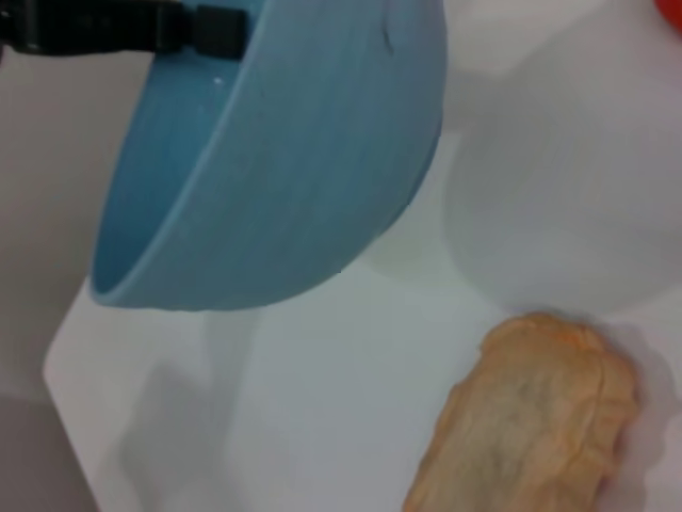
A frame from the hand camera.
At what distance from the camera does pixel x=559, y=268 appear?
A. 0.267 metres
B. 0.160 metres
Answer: A.
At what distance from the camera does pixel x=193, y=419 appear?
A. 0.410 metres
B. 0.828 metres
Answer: A.
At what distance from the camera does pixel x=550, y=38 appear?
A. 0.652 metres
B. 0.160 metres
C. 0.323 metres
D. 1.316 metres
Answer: C.
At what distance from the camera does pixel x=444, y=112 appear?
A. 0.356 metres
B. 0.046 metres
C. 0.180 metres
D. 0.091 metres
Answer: A.
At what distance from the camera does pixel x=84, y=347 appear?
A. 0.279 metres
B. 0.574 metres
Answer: B.
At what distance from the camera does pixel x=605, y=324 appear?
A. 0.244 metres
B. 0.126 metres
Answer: A.
